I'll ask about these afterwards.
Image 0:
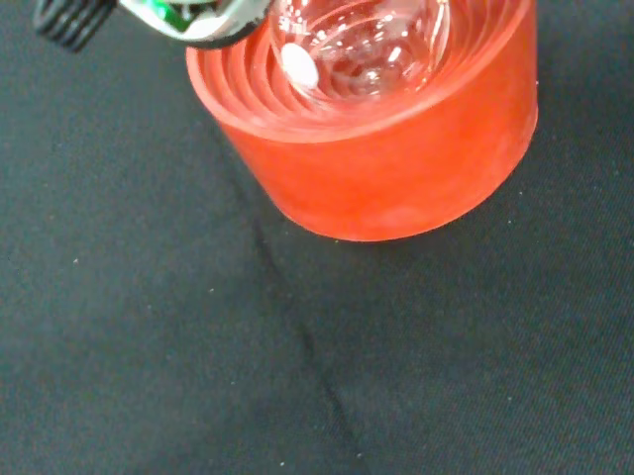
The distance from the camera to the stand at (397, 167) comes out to 15 cm.
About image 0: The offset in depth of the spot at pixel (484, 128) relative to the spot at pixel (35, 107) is -11 cm.
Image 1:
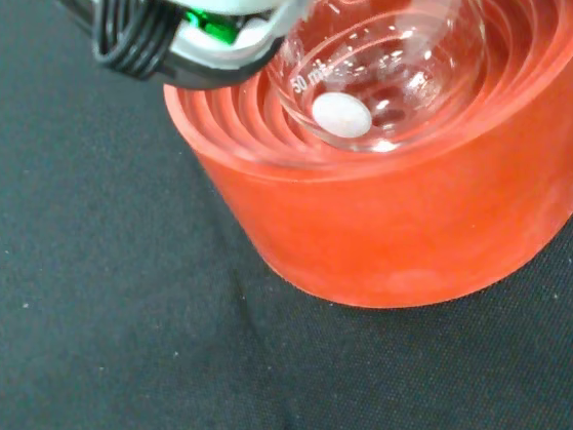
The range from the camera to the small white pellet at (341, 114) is 14 cm.
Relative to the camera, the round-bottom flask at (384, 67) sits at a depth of 14 cm.
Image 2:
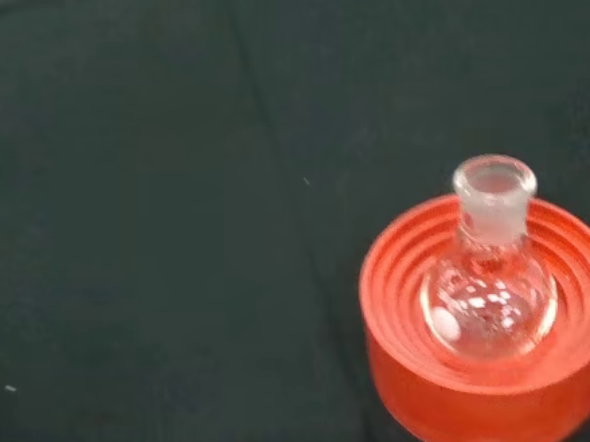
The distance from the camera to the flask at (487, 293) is 30 cm.
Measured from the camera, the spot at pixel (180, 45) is 51 cm away.
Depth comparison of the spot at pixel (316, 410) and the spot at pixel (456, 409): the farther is the spot at pixel (316, 410).
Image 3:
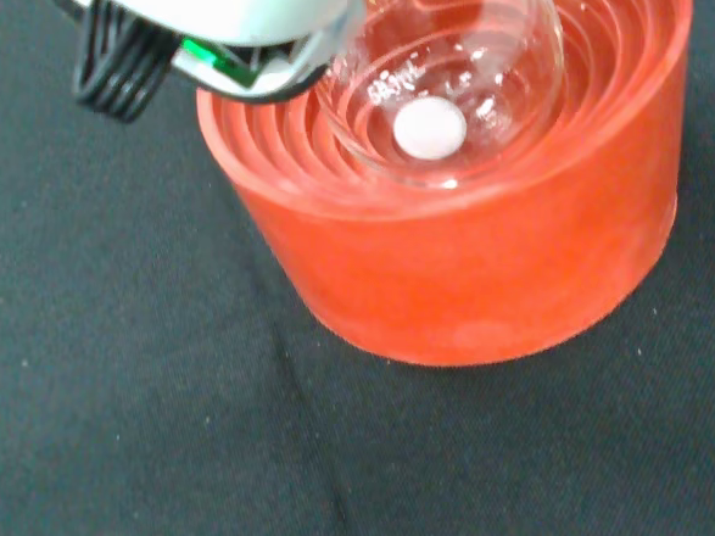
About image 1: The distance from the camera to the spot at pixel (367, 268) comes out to 14 cm.
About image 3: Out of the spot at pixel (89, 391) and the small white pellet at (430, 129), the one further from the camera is the spot at pixel (89, 391).
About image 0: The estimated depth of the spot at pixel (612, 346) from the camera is 15 cm.
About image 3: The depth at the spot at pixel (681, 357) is 15 cm.
